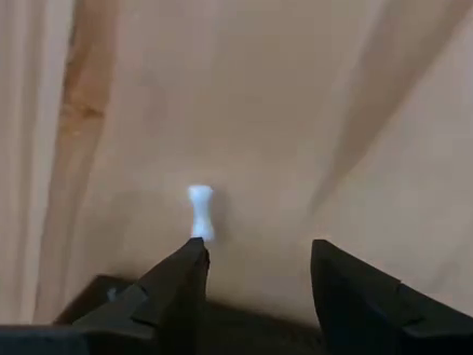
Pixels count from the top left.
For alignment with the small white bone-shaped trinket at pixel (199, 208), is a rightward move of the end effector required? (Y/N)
N.
